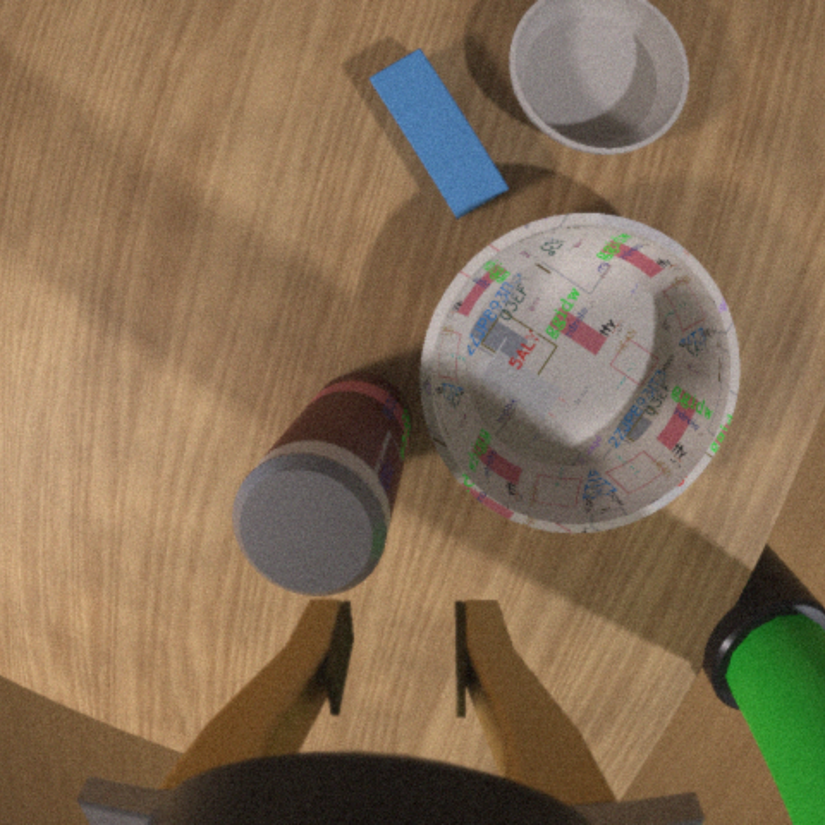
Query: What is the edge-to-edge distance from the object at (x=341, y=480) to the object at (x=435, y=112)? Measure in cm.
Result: 8.7
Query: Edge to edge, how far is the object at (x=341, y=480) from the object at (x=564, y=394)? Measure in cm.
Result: 1.1
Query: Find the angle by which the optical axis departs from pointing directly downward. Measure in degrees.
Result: 16
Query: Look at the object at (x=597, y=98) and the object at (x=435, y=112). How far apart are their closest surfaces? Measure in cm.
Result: 2.5
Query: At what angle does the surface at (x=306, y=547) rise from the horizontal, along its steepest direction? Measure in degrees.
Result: 0
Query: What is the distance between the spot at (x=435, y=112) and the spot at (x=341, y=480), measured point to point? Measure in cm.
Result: 17.5
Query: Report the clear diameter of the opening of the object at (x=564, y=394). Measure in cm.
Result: 14.0
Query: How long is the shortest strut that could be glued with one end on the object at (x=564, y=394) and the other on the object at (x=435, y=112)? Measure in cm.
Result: 2.0
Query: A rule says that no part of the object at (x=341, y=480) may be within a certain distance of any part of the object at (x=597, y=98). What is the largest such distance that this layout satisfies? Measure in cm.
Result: 14.2
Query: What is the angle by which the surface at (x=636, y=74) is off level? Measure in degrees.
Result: 0
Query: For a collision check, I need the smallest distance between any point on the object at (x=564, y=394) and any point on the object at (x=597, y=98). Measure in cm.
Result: 3.1
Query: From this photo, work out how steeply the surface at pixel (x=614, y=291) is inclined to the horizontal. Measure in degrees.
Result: 0
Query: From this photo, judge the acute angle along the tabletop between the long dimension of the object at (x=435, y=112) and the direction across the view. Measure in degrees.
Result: 58
